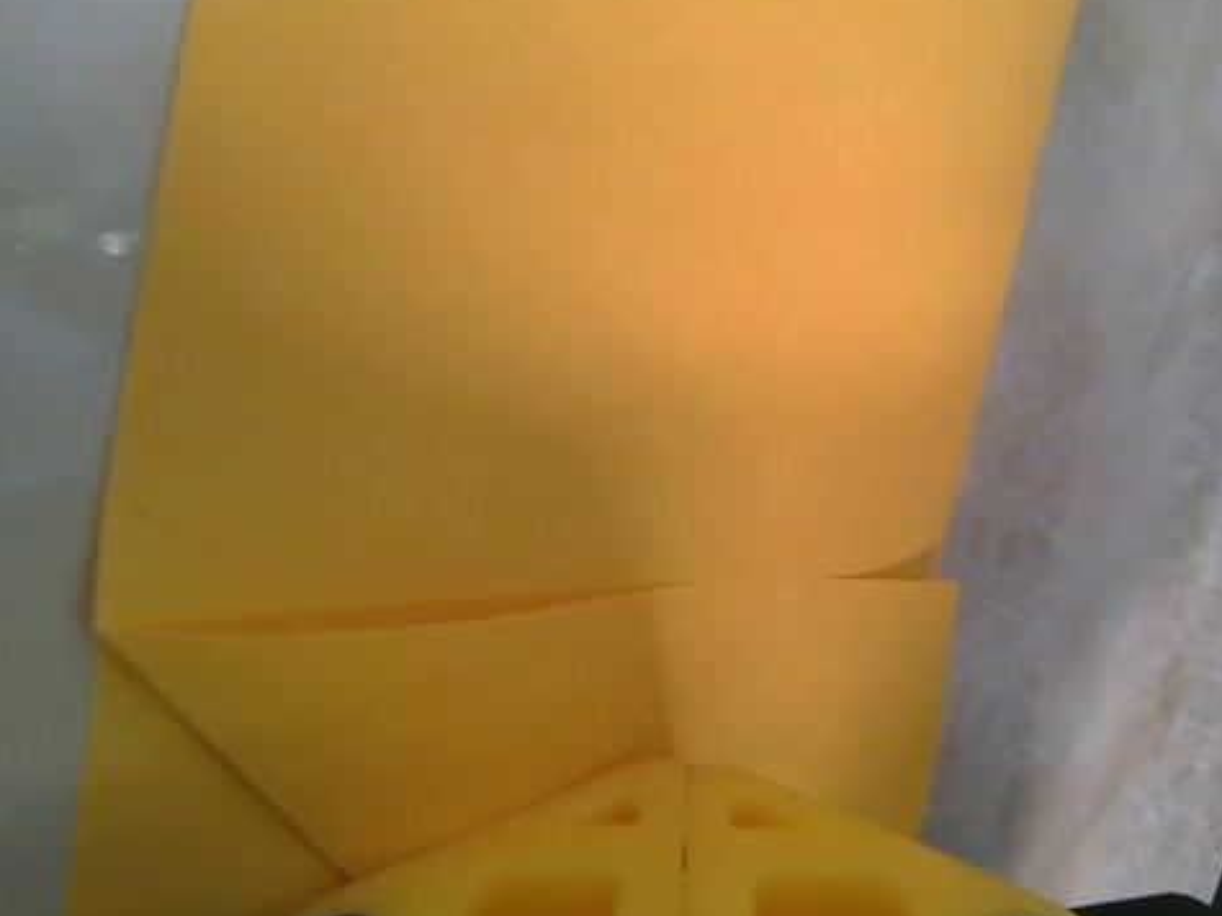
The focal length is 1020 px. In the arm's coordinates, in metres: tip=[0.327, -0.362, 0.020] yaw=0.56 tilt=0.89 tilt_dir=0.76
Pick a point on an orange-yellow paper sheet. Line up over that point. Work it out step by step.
Orange-yellow paper sheet: pixel (600, 158)
Where the gripper would land: (662, 799)
Gap right in the image ≈ -0.007 m
Gap up in the image ≈ 0.059 m
Image right, in the arm's axes = (cos(yaw), sin(yaw)) = (cos(0.56), sin(0.56)) = (0.847, 0.531)
Image up, in the arm's axes = (-sin(yaw), cos(yaw)) = (-0.531, 0.847)
Move = gap right × image right + gap up × image up = -0.007 × (0.847, 0.531) + 0.059 × (-0.531, 0.847) = (-0.037, 0.046) m
Goal = tip + move = (0.327, -0.362) + (-0.037, 0.046) = (0.290, -0.316) m
Distance to move = √((-0.037)² + 0.046²) = 0.059 m
Lined up before the move (within 0.02 m)? 0.059 ≥ 0.02, so no
